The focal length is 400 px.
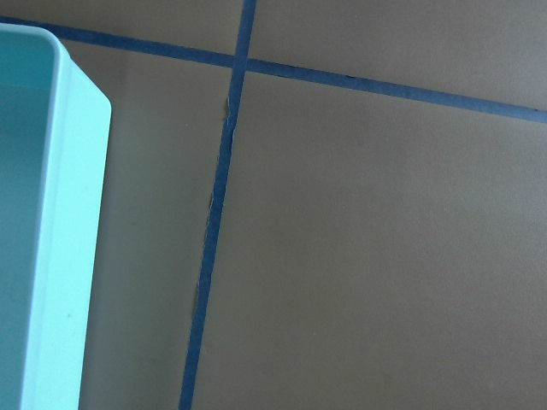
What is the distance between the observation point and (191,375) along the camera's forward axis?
0.32 meters

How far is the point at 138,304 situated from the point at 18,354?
99mm

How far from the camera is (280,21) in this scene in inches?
12.40

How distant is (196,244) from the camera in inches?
12.38

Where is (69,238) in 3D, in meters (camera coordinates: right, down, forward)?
(-0.129, 0.022, 0.249)

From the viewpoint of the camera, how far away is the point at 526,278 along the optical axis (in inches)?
12.92

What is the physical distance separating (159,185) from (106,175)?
42 mm

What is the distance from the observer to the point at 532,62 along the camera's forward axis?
0.33 metres

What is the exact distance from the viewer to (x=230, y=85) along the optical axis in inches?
12.35

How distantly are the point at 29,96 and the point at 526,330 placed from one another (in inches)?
17.39

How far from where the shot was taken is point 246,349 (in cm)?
31.8

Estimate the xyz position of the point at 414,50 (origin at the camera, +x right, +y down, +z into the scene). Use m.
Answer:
(0.113, -0.124, 0.320)

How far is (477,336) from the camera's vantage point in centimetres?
32.7

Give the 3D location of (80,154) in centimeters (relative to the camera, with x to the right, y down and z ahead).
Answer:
(-12.3, -3.1, 25.0)

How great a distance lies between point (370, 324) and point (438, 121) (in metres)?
0.17

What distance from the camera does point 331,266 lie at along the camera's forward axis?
32.0 cm

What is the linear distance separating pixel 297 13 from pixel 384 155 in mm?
134

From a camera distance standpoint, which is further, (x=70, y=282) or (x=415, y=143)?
(x=415, y=143)

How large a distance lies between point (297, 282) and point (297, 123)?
12.8 centimetres

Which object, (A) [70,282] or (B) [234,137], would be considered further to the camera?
(B) [234,137]
